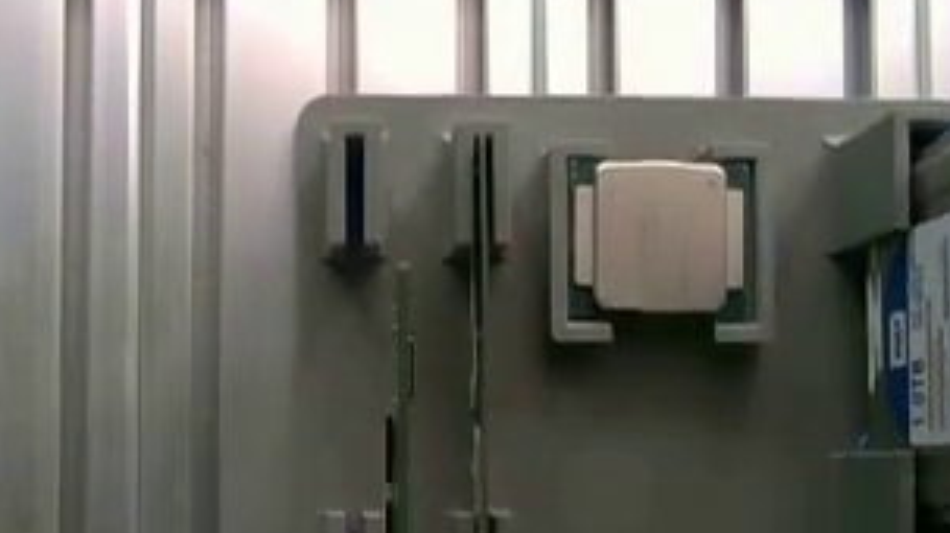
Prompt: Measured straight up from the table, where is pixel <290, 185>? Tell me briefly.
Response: It's 0 mm up.

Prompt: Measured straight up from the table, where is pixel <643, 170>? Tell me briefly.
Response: It's 22 mm up.

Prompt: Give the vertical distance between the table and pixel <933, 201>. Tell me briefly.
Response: It's 55 mm up.

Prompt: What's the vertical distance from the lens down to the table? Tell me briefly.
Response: The camera is at 371 mm.

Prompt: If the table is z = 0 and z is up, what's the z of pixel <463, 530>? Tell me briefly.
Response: Its height is 27 mm.

